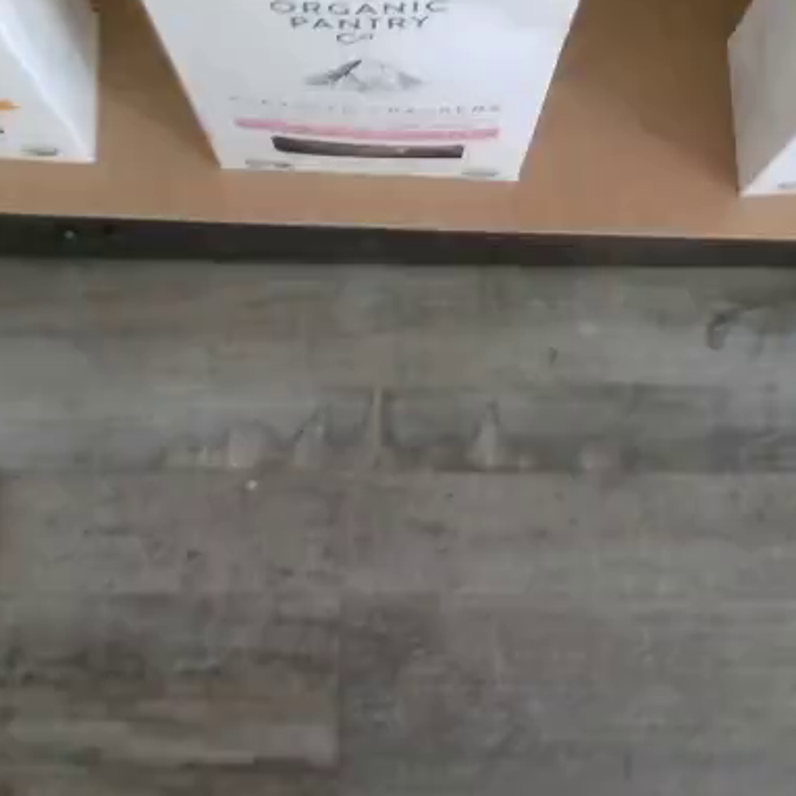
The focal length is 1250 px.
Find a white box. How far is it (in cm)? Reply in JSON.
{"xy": [352, 25], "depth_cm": 35.3}
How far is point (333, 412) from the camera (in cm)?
56.0
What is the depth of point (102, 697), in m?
0.539
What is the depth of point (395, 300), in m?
0.569
